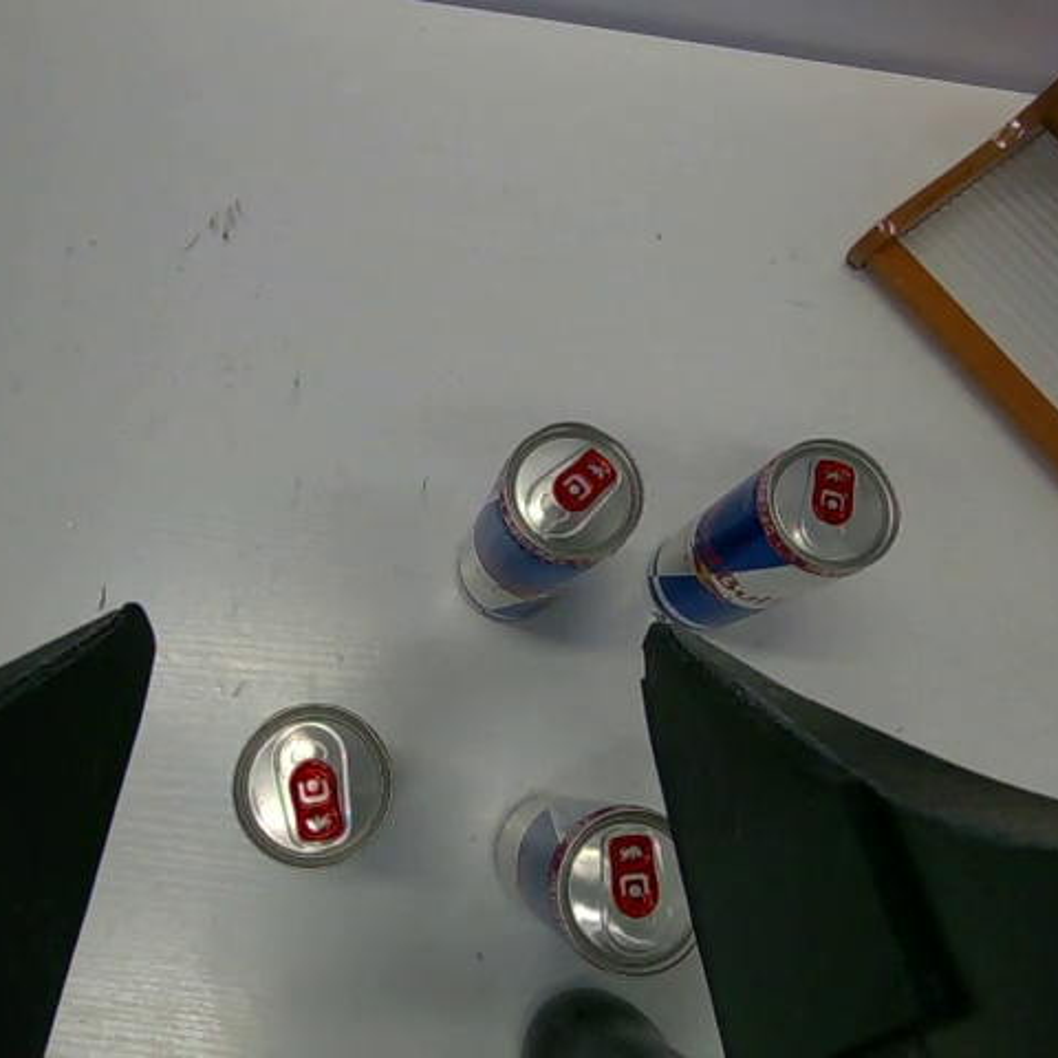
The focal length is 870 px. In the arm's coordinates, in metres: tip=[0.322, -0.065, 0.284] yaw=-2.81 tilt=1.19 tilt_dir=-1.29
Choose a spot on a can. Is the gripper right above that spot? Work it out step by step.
Can: pixel (560, 508)
Where the gripper would land: (362, 718)
Gap right in the picture ~ 0.068 m
Gap up in the picture ~ 0.074 m
Picture right, in the arm's axes = (cos(yaw), sin(yaw)) = (cos(-2.81), sin(-2.81)) = (-0.946, -0.326)
Picture up, in the arm's axes = (-sin(yaw), cos(yaw)) = (0.326, -0.946)
Move = gap right * picture right + gap up * picture up = 0.068 * (-0.946, -0.326) + 0.074 * (0.326, -0.946) = (-0.040, -0.092) m
Goal = tip + move = (0.322, -0.065) + (-0.040, -0.092) = (0.282, -0.157) m
Length of the move = sqrt((-0.040)**2 + (-0.092)**2) = 0.100 m
Lined up (within 0.02 m)? 0.100 >= 0.02, so no
